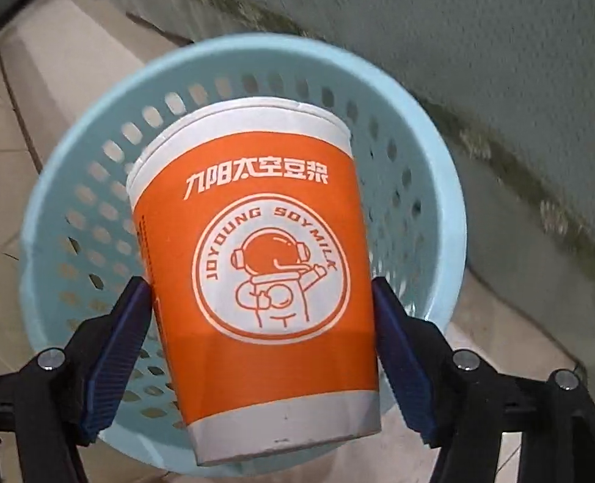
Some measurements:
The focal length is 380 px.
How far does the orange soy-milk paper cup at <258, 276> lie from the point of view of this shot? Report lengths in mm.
96 millimetres
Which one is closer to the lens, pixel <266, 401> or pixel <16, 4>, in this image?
pixel <266, 401>
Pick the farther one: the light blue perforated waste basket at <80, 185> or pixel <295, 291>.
the light blue perforated waste basket at <80, 185>
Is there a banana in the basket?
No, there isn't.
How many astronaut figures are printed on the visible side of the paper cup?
There is one astronaut figure.
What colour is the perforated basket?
Light blue
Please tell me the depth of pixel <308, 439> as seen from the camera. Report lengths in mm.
86 millimetres
